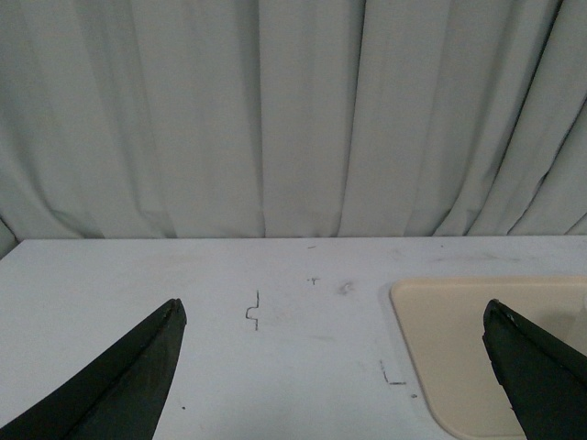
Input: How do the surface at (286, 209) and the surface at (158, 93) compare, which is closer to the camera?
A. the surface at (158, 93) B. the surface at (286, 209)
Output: A
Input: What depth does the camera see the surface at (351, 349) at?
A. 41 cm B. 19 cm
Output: A
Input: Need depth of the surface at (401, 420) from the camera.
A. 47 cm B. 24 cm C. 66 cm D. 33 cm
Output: D
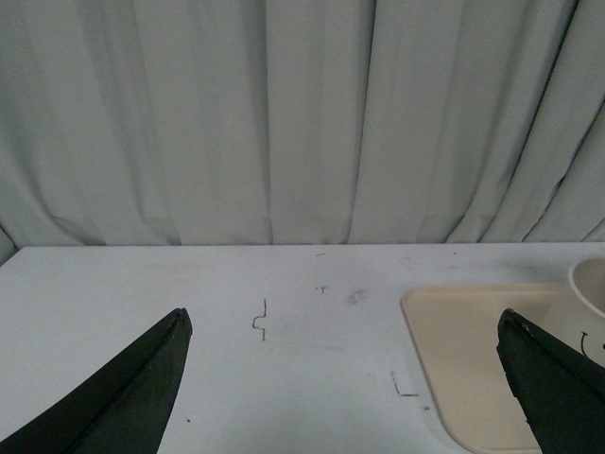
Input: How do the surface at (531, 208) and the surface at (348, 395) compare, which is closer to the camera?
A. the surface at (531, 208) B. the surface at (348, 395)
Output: B
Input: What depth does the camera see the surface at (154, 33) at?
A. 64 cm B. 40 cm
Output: B
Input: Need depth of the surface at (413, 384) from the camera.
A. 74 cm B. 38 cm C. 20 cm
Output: B
